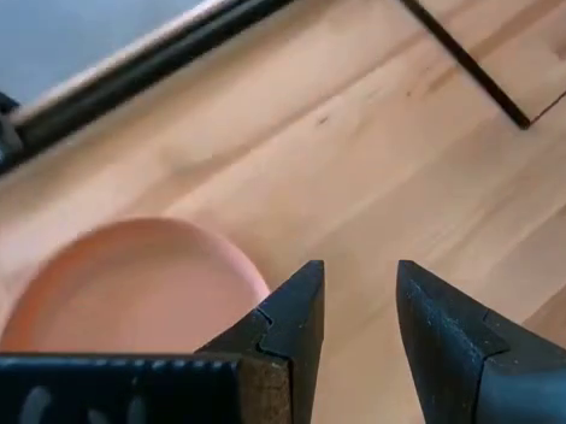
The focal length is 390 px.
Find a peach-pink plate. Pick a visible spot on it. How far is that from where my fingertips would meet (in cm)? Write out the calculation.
Where the fingertips would meet: at (366, 278), depth ≈ 11.0 cm
Peach-pink plate: at (149, 286), depth ≈ 28.1 cm
Forward = object depth − fingertip depth = 28.1 − 11.0 = 17.1 cm
Right of the fingertips ≈ -14.1 cm
Down from the fingertips ≈ 3.6 cm
Total distance = √(forward² + right² + down²) = √(17.1² + (-14.1)² + 3.6²) = 22.5 cm
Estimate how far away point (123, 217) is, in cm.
29.3
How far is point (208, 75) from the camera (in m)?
0.323
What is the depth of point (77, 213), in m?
0.293
